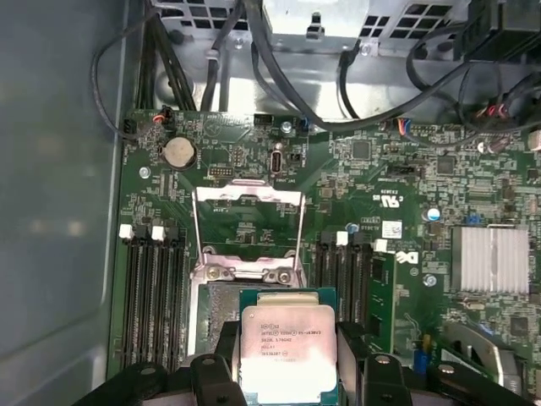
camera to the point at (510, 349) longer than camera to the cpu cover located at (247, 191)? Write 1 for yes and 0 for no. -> 0
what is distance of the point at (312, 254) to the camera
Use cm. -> Roughly 22.5 cm.
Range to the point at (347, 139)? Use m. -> It's 0.230 m away.
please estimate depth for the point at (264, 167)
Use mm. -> Around 229 mm.
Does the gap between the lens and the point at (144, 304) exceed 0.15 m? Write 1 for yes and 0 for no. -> 1
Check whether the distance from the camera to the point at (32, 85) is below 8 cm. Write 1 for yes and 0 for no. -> 0
